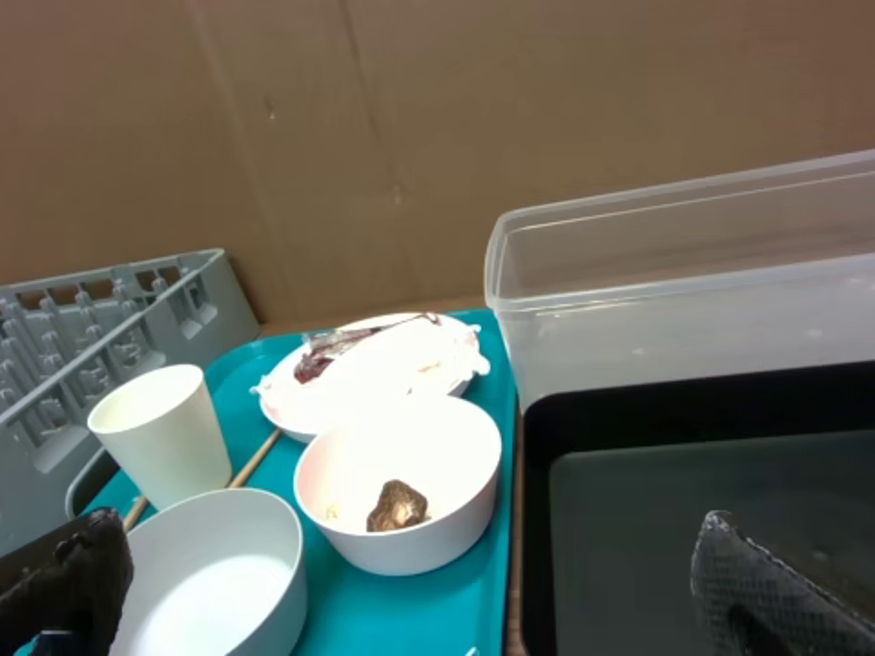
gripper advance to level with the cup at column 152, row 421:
23.2 centimeters.
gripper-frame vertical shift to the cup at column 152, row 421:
13.3 centimeters down.
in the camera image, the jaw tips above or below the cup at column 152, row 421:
Below.
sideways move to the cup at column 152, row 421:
15.9 centimeters to the left.
